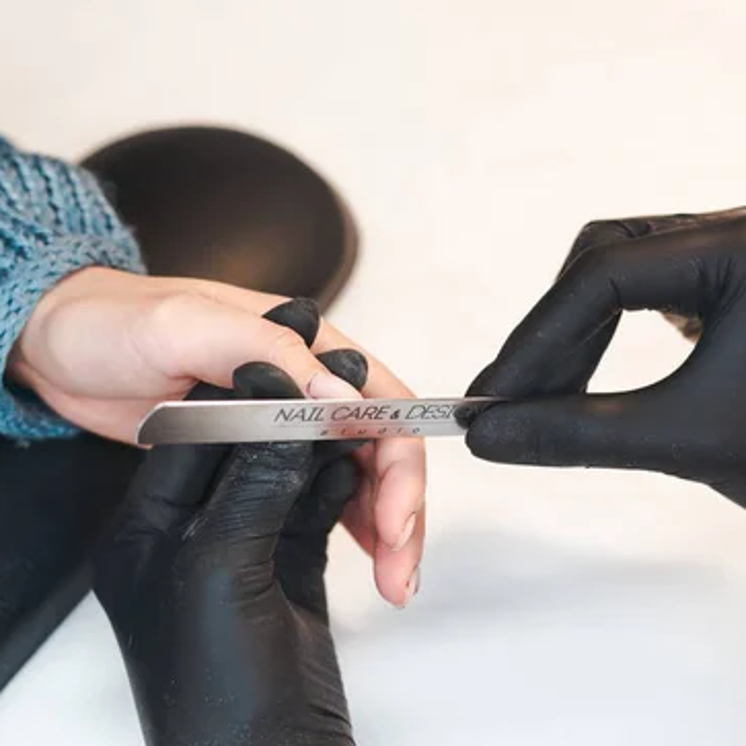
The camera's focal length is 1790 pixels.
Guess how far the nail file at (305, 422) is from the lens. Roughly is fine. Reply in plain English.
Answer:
Seen from the camera, the nail file at (305, 422) lies at a depth of 65cm.
